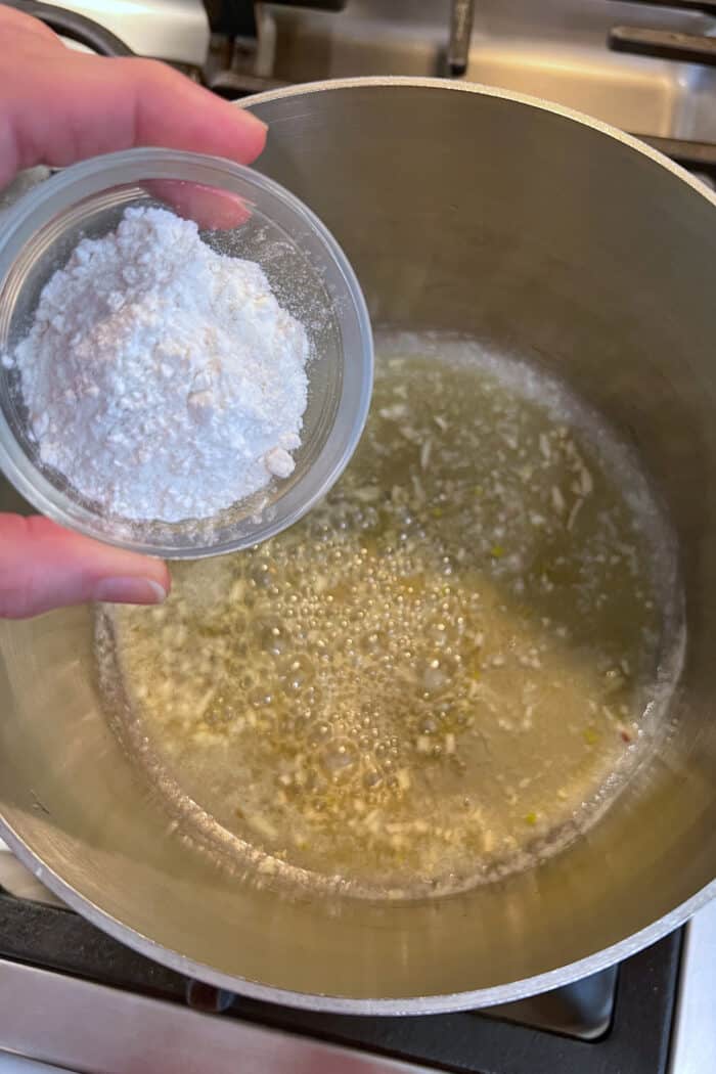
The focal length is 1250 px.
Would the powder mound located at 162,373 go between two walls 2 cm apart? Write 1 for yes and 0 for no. 0
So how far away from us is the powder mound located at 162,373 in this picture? The distance from the camera to the powder mound located at 162,373 is 7.8 in.
